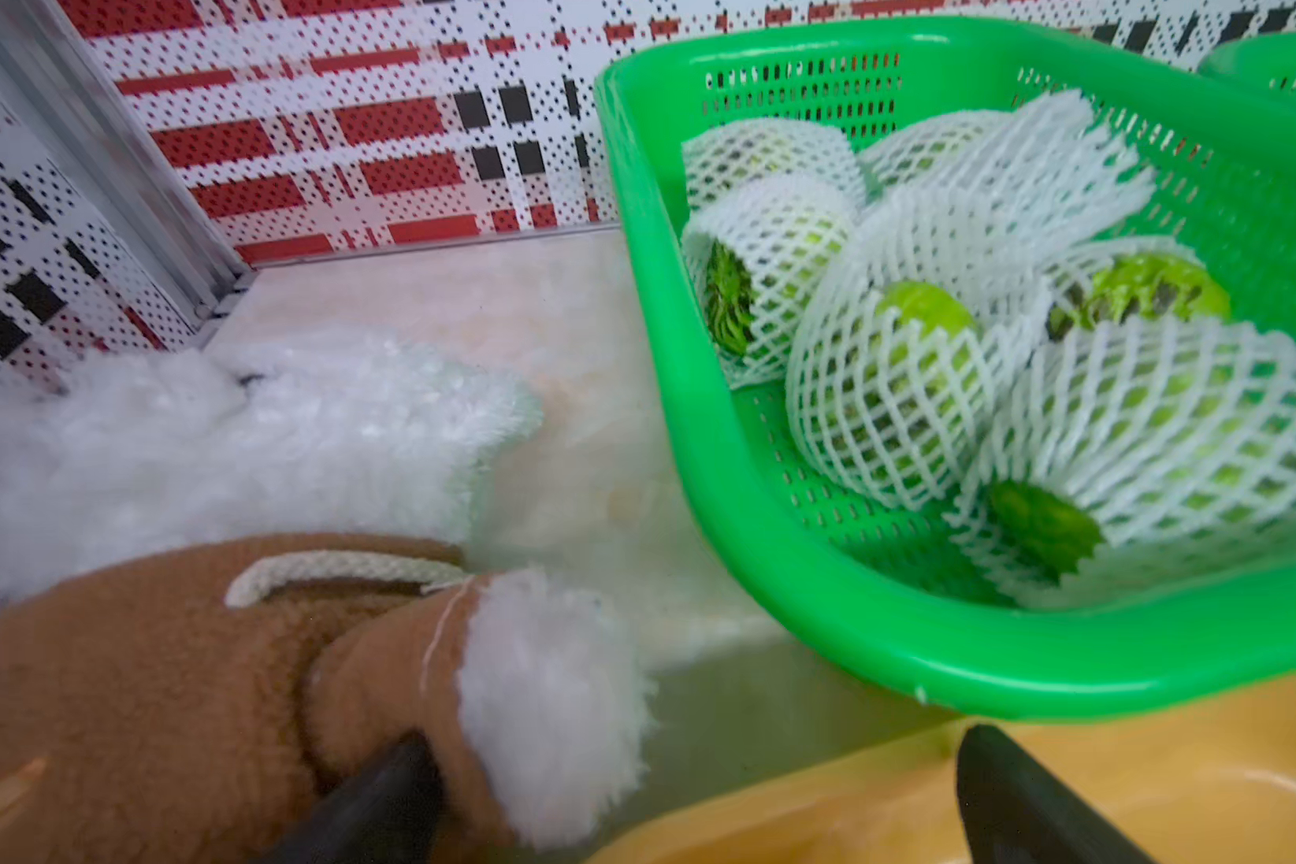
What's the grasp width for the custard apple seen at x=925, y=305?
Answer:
I'd put it at 6.5 centimeters.
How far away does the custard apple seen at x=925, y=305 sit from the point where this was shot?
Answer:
Approximately 16.4 centimeters.
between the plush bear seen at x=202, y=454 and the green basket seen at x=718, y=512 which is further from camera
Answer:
The plush bear, by depth.
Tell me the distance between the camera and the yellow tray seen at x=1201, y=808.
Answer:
14.5 centimeters or so.
